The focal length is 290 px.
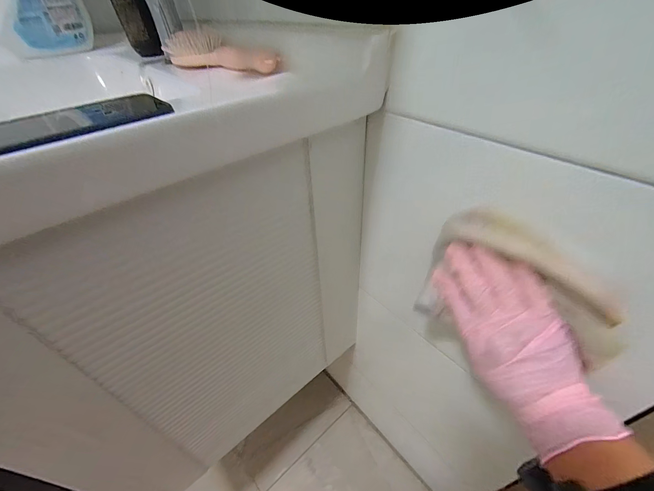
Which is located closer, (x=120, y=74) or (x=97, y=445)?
(x=97, y=445)

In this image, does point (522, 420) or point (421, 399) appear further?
point (421, 399)

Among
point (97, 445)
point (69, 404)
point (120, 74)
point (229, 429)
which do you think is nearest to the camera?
point (69, 404)

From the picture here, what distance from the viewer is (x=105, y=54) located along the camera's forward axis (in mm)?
602

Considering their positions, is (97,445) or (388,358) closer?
(97,445)

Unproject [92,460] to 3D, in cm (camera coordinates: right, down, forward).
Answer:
(-28.1, 25.8, 34.5)

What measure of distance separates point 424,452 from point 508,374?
24.99 inches

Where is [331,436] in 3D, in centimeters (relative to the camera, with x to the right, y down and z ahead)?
(1.1, 50.8, 76.7)

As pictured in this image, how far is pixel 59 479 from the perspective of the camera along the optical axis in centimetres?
31.7

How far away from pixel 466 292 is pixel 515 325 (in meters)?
0.046

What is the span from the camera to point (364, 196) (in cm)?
39.3

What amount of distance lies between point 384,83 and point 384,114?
0.103 feet

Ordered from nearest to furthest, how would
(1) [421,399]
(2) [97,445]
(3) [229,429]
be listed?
(2) [97,445] < (3) [229,429] < (1) [421,399]

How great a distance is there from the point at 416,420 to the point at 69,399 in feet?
2.423

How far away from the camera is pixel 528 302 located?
249mm

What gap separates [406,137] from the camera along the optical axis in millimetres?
307

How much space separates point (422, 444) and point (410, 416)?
0.212 feet

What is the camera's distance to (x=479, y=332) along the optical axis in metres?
0.265

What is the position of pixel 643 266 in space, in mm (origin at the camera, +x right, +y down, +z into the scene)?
(224, 15, 204)

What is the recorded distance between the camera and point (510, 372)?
24.7cm

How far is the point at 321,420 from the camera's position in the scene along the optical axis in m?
0.797

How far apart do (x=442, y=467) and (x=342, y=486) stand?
0.244 meters

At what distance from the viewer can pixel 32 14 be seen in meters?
0.554
